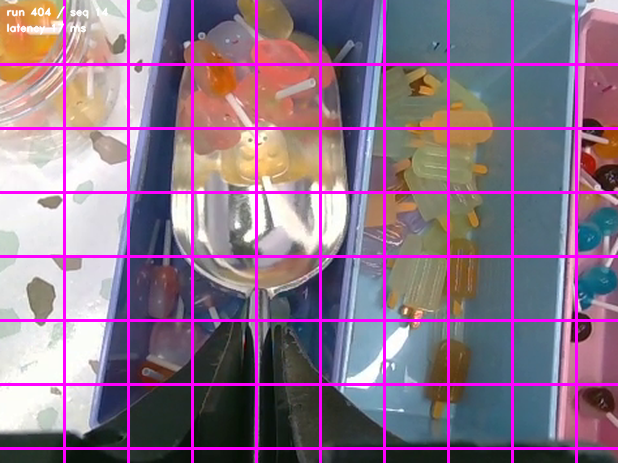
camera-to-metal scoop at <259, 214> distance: 7 inches.
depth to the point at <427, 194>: 9 inches.
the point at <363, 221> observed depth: 7 inches.
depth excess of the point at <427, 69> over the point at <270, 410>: 5 inches.
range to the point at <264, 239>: 6 inches.
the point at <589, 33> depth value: 8 inches.
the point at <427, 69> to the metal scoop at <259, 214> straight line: 5 inches.
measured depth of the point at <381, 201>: 9 inches.
